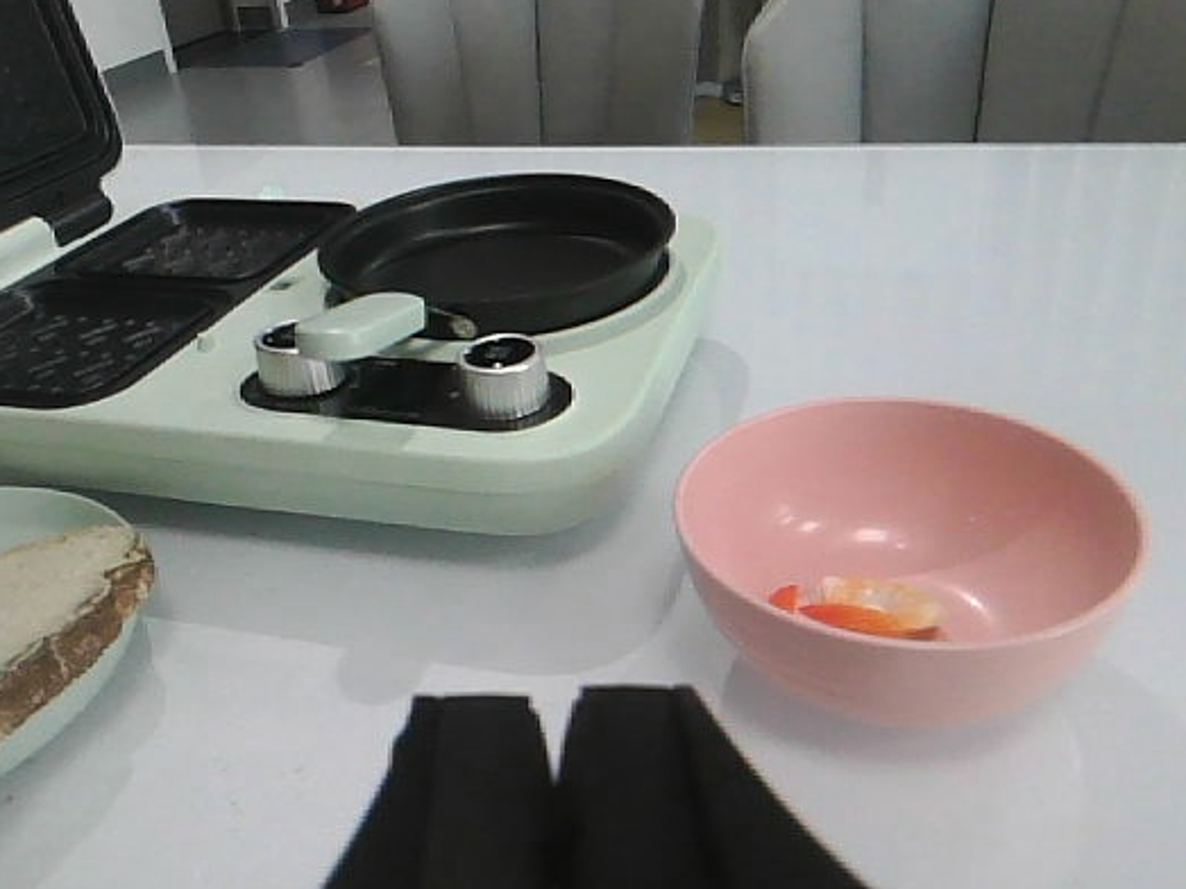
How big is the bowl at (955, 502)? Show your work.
True size ≈ 12.0 cm
Edges: (688, 562), (1141, 562)
Size in pixels = 1141 - 688 = 453 px
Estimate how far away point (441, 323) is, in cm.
45.6
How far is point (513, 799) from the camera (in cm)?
9.4
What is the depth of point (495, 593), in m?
0.41
